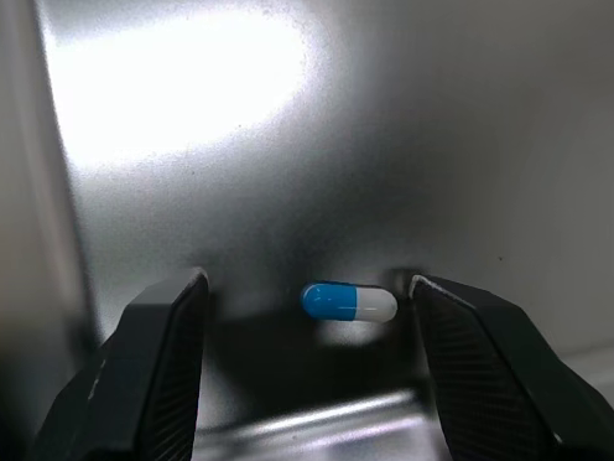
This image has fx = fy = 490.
1. distance camera the point at <110, 66>
Report lengths in cm. Leave out the unit.
10.9
2. Checking: how far is the point at <268, 211> from my camera right now (cm)? Leave out the unit.
10.9
3. camera to the point at <374, 99> distance pls
Report lengths in cm. Leave out the unit.
11.4
4. Depth estimate for the point at <452, 141>, please. Report lengths in cm. Leave out the unit.
11.5
5. is the point at <168, 148> further away than 7.4 cm from cam
Yep
6. depth of the point at <82, 62>
Report lengths in cm. Leave out the unit.
10.9
